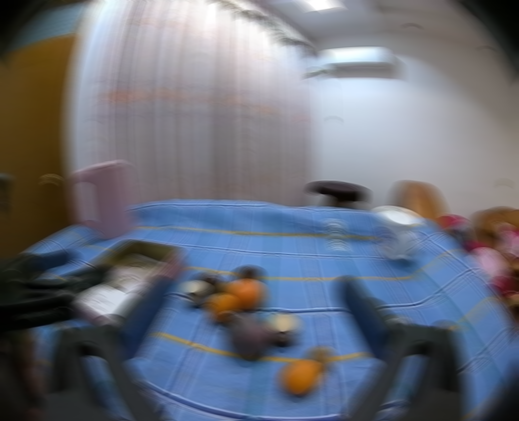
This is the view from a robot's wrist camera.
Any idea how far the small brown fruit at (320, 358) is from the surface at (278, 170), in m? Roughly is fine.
2.1 m
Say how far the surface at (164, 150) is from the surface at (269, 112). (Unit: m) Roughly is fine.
1.2 m
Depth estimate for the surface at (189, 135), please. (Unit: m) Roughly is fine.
1.3 m
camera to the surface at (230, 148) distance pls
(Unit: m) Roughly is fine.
1.5 m
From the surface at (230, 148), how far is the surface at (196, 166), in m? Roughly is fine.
0.3 m
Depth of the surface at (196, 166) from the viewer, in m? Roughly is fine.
1.4 m
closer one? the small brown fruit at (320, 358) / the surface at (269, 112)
The small brown fruit at (320, 358)
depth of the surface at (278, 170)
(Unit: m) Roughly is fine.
2.1 m
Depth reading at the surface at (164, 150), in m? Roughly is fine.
1.1 m
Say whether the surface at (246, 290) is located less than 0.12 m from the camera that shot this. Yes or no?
No
